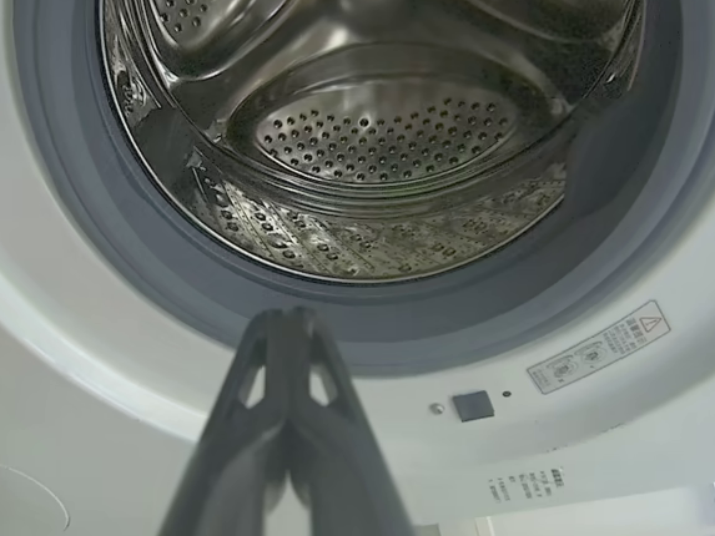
The nearer to the camera, of the spot at pixel 209,130 and the spot at pixel 668,43, is the spot at pixel 668,43.
Straight-line distance, the spot at pixel 634,114 to the spot at pixel 610,362: 0.145 m.
Looking through the camera, the spot at pixel 634,114 is about 0.330 m away.
